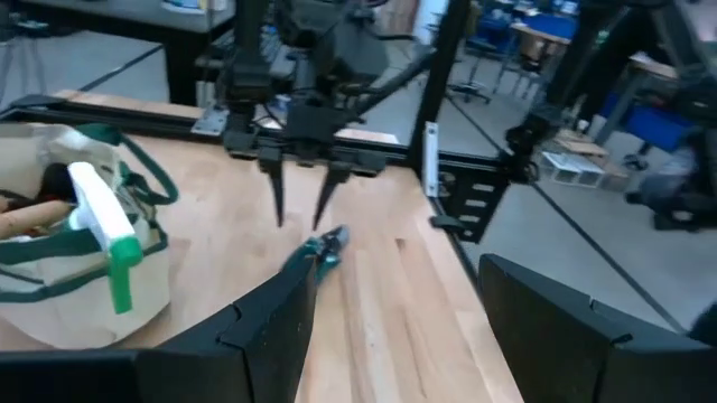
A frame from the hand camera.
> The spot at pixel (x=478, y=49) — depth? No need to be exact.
5.12m.
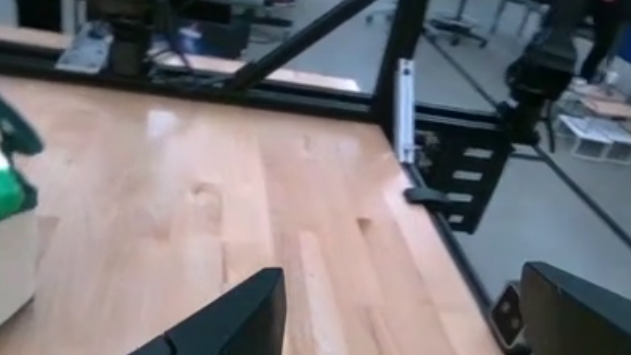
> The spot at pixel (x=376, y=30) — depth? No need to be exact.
4.53m.
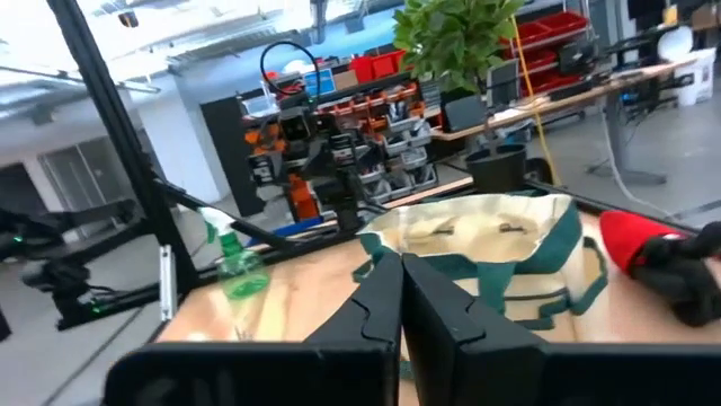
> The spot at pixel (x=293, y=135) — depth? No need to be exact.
0.61m.
